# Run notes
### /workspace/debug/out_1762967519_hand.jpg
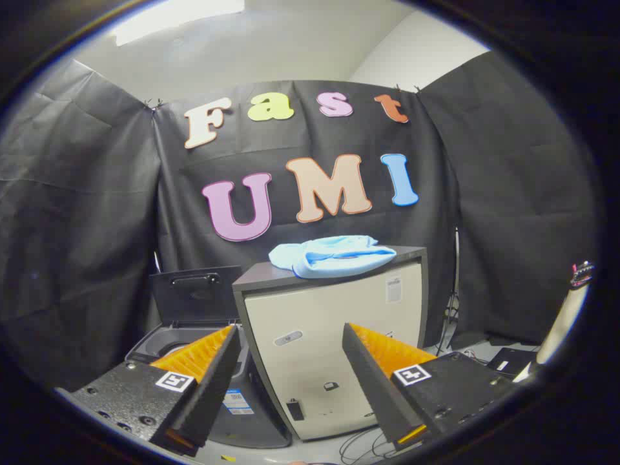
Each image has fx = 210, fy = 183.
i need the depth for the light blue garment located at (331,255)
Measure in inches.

14.6 inches.

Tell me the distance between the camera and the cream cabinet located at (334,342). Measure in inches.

13.9 inches.

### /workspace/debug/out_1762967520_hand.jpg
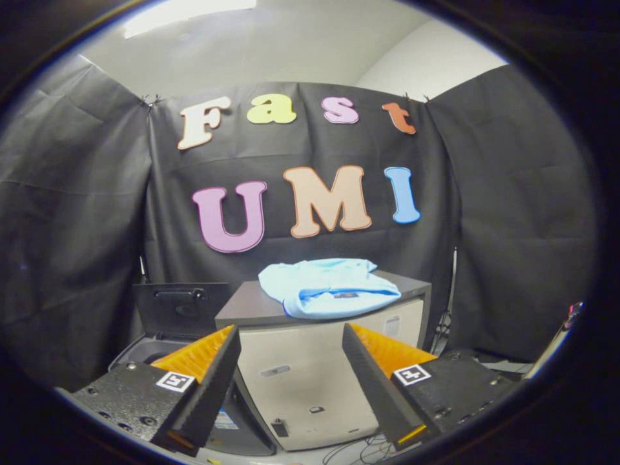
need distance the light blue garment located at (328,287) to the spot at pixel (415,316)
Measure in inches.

7.3 inches.

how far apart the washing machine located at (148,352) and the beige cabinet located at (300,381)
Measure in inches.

20.0 inches.

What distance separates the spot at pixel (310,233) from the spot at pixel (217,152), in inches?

21.3 inches.

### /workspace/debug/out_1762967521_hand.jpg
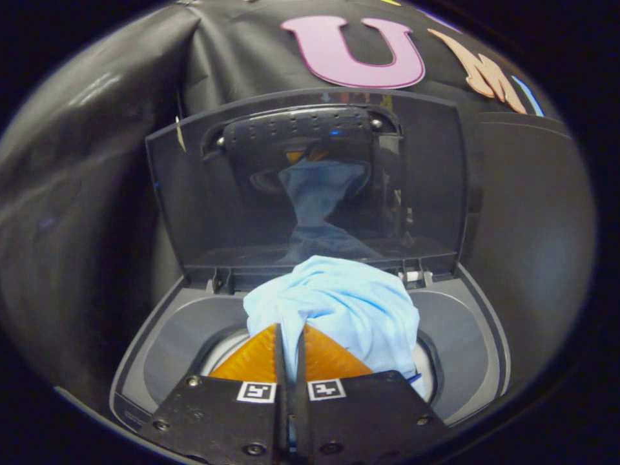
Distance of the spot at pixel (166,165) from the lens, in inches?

7.7 inches.

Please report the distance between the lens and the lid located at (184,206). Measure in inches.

8.7 inches.

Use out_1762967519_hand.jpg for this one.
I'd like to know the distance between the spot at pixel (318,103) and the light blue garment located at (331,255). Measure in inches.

37.9 inches.

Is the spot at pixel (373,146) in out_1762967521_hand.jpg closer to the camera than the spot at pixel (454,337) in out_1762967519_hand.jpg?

Yes.

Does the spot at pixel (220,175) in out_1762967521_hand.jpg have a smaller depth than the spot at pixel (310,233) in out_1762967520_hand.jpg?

Yes.

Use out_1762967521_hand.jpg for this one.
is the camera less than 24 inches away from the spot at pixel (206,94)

Yes.

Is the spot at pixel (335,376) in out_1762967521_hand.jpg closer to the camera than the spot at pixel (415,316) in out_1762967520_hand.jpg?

Yes.

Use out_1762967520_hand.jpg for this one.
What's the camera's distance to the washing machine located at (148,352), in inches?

15.8 inches.

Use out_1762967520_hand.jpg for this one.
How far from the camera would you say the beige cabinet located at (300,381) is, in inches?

11.3 inches.

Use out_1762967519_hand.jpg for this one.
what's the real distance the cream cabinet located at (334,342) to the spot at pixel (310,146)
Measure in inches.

33.3 inches.

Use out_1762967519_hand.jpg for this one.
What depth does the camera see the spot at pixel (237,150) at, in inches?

32.4 inches.

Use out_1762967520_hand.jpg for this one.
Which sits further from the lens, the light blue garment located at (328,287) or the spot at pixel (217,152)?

The spot at pixel (217,152).

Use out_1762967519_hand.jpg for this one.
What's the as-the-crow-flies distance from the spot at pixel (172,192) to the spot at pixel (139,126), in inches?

19.1 inches.

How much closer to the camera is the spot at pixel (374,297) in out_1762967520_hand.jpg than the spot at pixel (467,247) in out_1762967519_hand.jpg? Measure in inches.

25.7 inches.

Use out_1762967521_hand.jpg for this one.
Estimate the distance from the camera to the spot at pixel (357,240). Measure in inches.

9.0 inches.

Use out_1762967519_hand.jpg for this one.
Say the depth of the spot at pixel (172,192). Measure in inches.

31.1 inches.

